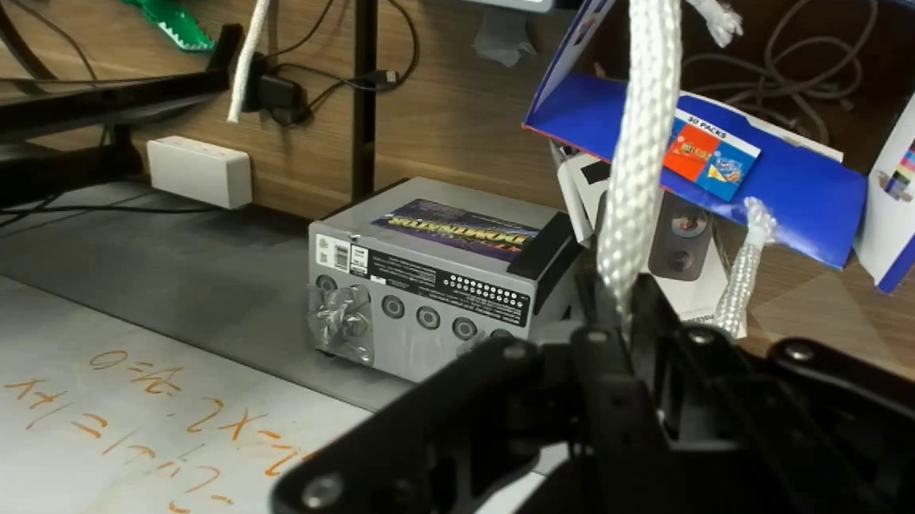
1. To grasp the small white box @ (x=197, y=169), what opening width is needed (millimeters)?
Best guess: 81 mm.
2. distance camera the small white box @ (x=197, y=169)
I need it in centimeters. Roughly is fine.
Roughly 82 cm from the viewpoint.
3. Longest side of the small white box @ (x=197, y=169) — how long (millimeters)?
Somewhere around 156 mm.
